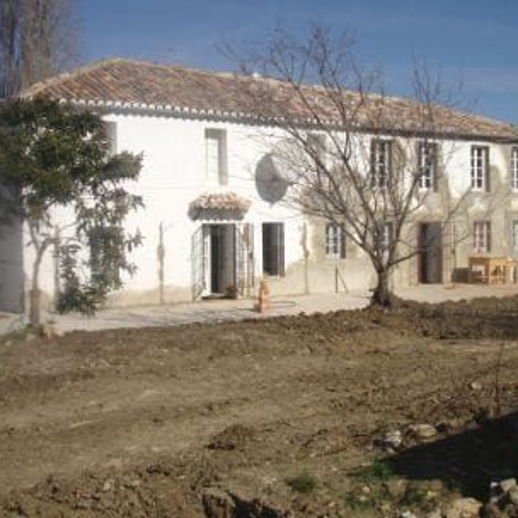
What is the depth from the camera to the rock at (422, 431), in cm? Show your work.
Edges: (409, 432), (437, 430)
Physical span across the line of sight ≈ 24.7 cm
Span in pixels = √((437 - 409)² + (432 - 430)²) = 28 px
Focal length ≈ 850 px
Distance = focal length · physical span / span in pixels = 850 · 24.7 / 28 = 749.8 cm
